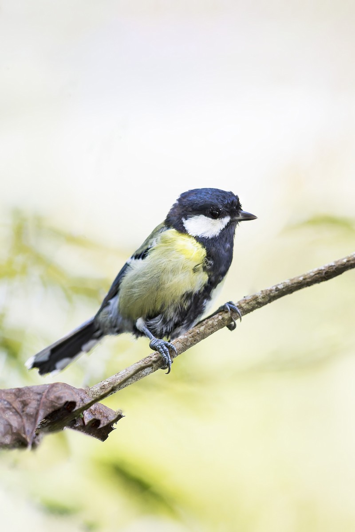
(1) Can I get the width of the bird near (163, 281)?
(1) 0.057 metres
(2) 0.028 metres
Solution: (1) 0.057 metres
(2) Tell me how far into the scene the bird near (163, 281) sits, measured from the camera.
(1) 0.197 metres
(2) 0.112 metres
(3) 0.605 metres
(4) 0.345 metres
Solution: (4) 0.345 metres
